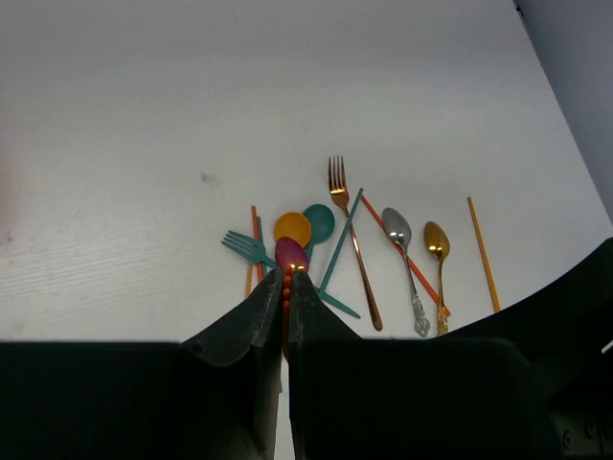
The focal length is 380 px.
Between point (412, 108) and point (305, 261), the greater distance from the camera belongs to point (412, 108).
Between point (587, 277) and point (396, 84), the greater distance from the camera belongs to point (396, 84).
Between point (380, 145) and point (463, 28), the greater distance from the camera belongs to point (463, 28).
Seen from the camera, point (208, 88) lies at a depth of 0.440 meters.
